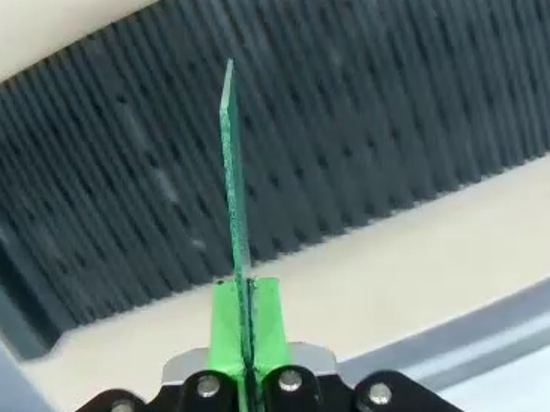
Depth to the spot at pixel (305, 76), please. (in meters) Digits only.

0.300

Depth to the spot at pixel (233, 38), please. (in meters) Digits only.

0.290

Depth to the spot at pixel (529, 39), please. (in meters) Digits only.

0.289

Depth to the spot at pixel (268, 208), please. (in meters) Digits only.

0.336

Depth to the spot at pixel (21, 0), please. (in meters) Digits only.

0.292

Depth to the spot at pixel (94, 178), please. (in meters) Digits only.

0.323

